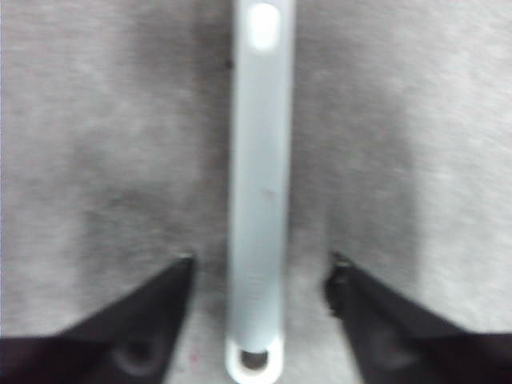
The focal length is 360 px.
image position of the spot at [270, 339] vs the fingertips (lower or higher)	lower
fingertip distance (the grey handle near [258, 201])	2.6 cm
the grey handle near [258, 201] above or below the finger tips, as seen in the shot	above
